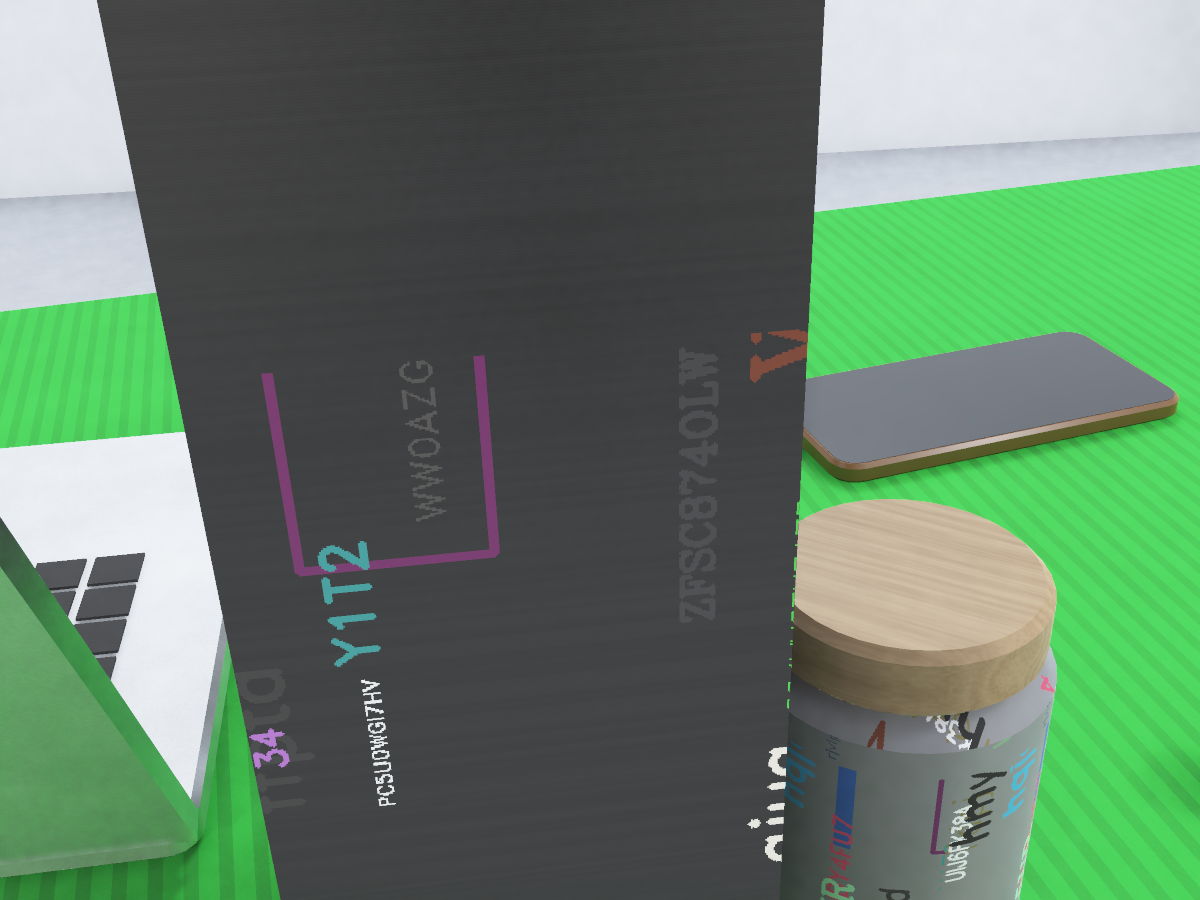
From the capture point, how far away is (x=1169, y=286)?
658mm

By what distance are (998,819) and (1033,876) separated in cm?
9.1

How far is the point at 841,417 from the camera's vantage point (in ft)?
1.745

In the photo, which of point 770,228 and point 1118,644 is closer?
point 770,228

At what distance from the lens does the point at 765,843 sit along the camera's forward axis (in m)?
0.150

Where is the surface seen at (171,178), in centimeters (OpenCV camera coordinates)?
(-3.4, -2.1, 10.6)

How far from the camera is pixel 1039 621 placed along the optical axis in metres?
0.246

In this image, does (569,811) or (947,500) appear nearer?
(569,811)

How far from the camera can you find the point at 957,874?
0.853 feet

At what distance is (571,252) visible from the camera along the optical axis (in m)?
0.113

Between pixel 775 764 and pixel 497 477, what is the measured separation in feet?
0.155

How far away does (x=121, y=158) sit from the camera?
10.064 feet

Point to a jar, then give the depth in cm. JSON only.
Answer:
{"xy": [914, 705], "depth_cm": 24.2}

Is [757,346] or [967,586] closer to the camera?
[757,346]

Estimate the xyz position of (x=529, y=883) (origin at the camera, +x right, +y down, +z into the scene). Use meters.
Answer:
(-0.008, 0.048, 0.148)

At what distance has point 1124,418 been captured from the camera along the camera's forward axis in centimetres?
53.1

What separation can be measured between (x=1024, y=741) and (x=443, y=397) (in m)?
0.173

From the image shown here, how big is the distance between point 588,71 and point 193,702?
12.53 inches
